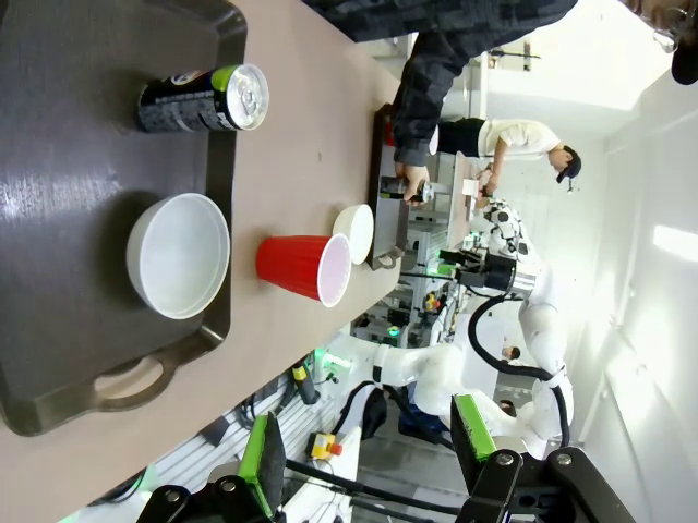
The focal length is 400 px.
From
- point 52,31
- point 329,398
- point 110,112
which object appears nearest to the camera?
point 52,31

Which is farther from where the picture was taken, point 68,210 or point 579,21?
point 579,21

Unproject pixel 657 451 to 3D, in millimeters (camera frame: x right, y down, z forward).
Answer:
(2251, 1345, 2014)

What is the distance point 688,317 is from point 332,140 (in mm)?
2839

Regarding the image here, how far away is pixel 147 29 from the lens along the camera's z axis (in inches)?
11.07

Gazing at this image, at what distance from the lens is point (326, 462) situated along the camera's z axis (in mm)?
1164

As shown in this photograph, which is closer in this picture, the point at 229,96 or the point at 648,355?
the point at 229,96

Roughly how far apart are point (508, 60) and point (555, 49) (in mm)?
543

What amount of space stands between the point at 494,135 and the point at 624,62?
2340mm

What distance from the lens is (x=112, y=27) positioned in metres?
0.246

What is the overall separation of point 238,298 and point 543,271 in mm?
643

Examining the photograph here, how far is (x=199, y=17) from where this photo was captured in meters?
0.332

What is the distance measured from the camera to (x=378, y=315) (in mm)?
2849

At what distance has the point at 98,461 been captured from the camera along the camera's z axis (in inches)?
12.11

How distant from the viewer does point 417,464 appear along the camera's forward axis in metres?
3.122

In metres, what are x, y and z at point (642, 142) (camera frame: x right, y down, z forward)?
(2.869, -1.223, 2.958)

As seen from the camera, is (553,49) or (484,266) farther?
(553,49)

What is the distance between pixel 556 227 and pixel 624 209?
1.080 meters

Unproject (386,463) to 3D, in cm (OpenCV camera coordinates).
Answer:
(33.6, 174.0, 320.3)

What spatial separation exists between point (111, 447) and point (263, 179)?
37.7cm

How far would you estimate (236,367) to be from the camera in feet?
1.709

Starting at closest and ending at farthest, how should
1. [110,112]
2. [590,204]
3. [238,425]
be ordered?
[110,112], [238,425], [590,204]

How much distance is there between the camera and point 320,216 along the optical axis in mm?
682
